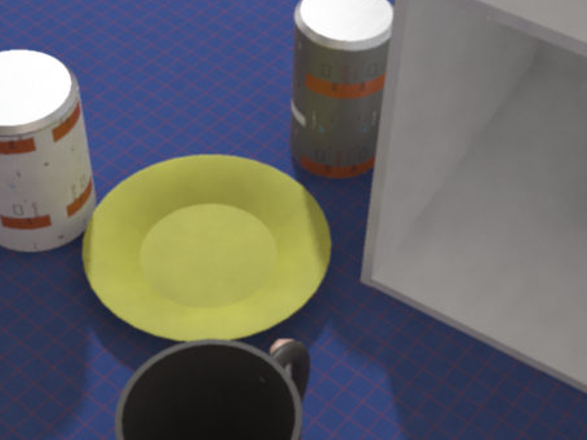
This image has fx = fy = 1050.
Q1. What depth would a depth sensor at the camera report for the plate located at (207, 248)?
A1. About 68.1 cm.

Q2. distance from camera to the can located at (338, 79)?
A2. About 66.0 cm.

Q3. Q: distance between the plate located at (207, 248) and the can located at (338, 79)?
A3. About 13.8 cm.

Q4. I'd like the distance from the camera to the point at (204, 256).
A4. About 67.7 cm.

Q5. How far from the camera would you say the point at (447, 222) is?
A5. About 69.8 cm.

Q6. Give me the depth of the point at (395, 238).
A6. About 67.3 cm.

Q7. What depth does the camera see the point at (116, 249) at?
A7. About 67.0 cm.

